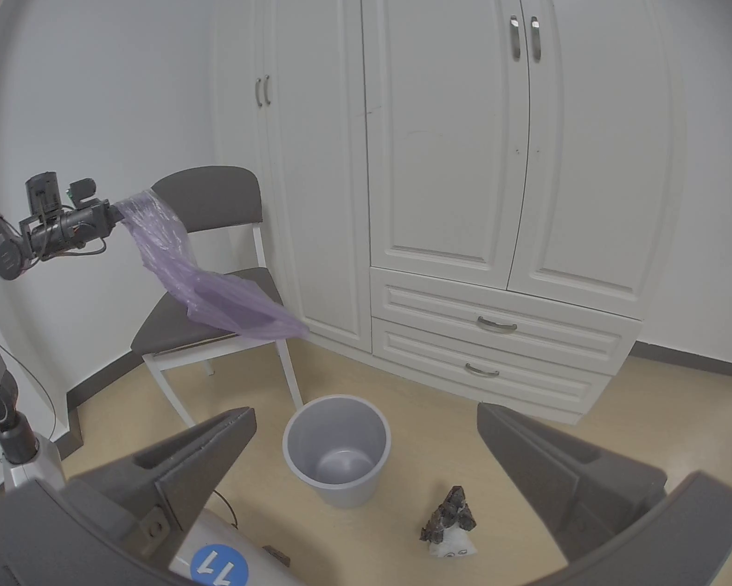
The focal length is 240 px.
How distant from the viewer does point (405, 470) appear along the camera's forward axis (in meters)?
0.582

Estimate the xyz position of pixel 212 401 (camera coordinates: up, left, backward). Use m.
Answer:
(-0.421, 0.594, -0.784)

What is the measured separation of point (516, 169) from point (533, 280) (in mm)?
269

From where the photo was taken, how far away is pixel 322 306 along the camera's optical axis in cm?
94.7

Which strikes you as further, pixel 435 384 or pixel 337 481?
pixel 435 384

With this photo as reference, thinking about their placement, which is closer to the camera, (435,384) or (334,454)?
(334,454)

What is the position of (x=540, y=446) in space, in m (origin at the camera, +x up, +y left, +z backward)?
(-0.046, -0.053, -0.055)

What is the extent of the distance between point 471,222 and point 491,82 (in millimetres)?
332

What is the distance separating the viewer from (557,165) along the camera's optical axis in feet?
1.297

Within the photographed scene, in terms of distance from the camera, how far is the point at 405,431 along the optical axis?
70.1cm

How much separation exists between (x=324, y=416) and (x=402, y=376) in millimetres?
421

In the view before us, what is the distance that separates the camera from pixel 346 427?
589mm

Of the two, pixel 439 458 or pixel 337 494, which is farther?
pixel 439 458

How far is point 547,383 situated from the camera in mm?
603

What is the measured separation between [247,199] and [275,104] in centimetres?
34.3

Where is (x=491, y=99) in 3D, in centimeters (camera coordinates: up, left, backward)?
(42.2, -27.8, -39.9)

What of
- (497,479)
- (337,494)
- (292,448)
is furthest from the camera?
(497,479)

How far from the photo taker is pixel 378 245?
70.5 cm

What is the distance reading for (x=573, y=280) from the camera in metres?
0.474

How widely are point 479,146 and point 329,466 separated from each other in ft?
3.001

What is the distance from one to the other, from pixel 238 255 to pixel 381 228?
804 mm

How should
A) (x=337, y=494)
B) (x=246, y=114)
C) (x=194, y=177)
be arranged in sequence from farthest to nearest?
1. (x=246, y=114)
2. (x=194, y=177)
3. (x=337, y=494)

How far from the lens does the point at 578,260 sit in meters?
0.451
